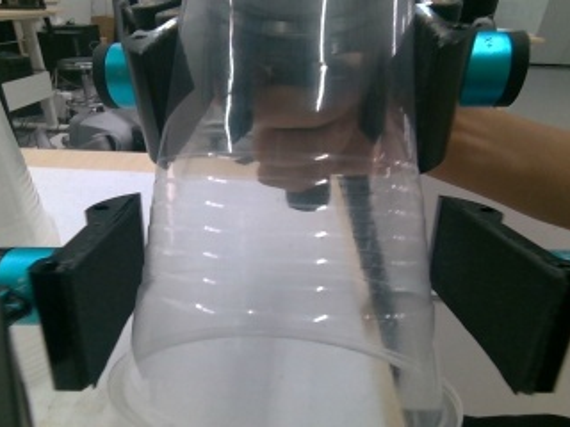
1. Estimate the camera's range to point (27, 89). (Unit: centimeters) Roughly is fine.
I'd say 233 centimeters.
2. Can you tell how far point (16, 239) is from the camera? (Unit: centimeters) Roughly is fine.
Roughly 19 centimeters.
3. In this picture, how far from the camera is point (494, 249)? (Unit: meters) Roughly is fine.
About 0.08 meters.
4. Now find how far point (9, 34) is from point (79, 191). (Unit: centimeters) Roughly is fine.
About 301 centimeters.
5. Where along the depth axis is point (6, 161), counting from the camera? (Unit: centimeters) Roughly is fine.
Point (6, 161) sits about 19 centimeters away.
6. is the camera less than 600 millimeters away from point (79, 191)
yes
